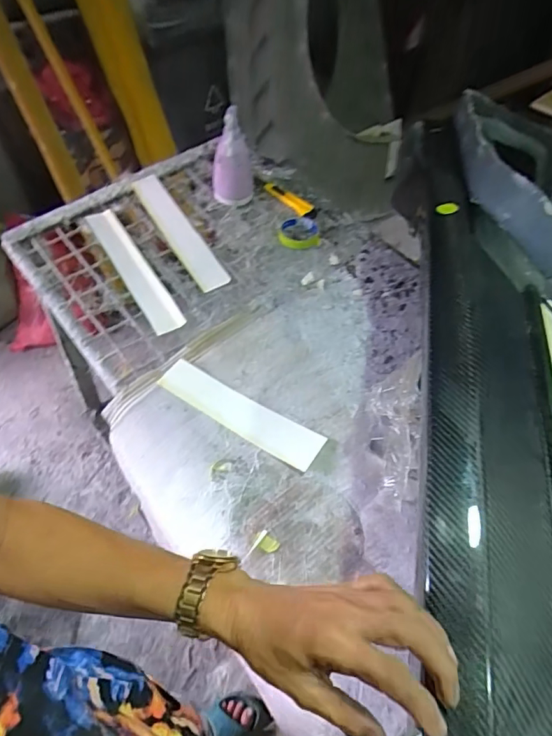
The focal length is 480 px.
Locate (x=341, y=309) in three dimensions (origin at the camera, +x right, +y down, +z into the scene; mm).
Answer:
(121, -108, 896)

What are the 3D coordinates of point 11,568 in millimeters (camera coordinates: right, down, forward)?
(-202, 153, 368)

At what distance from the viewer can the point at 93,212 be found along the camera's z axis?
1.02 metres

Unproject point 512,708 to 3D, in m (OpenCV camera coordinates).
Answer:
(0.162, 0.233, 0.331)

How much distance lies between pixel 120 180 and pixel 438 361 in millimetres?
892

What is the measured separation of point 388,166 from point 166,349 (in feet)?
5.69

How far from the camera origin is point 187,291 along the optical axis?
935 millimetres

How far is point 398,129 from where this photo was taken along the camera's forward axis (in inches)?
82.53

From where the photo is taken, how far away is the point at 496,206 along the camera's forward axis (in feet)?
1.89

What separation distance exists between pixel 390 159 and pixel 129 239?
5.161 ft

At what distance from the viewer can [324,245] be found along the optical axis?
3.287 feet

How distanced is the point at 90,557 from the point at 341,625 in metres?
0.20

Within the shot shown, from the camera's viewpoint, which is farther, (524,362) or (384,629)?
(524,362)

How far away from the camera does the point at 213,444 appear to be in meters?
0.73

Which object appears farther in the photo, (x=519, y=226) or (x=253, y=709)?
(x=253, y=709)

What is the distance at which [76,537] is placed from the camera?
38.1cm

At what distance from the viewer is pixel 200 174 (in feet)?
3.64

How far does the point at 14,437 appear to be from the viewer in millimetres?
1636

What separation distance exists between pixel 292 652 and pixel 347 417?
19.18 inches

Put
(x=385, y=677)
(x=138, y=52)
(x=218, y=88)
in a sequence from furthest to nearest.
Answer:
1. (x=218, y=88)
2. (x=138, y=52)
3. (x=385, y=677)

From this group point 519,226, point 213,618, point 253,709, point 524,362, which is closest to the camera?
point 213,618

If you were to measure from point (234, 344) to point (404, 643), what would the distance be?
609 millimetres

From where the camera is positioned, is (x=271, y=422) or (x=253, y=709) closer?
(x=271, y=422)
